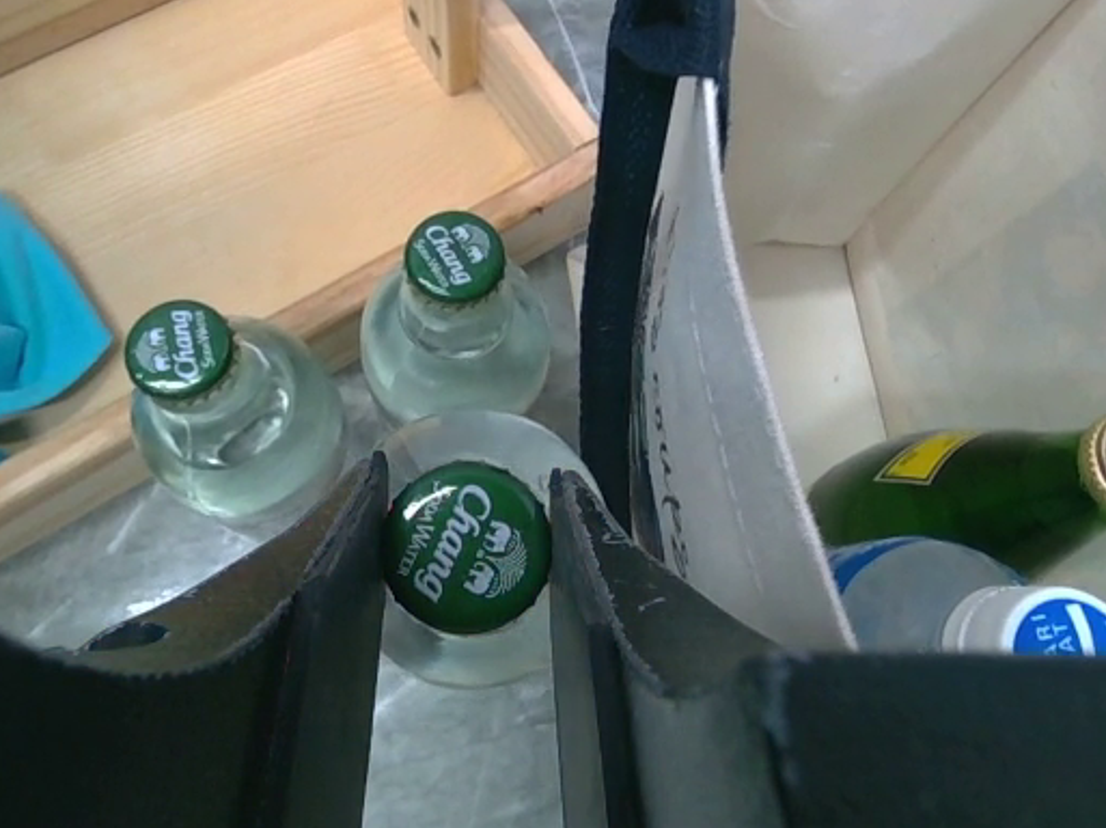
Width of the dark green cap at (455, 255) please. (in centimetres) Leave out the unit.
2.7
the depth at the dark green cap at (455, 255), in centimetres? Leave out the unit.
22.4
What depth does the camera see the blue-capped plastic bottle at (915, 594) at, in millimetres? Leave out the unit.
197
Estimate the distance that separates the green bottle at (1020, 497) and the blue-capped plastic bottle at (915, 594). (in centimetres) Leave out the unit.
6.5
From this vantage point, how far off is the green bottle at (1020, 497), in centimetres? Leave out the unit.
23.7
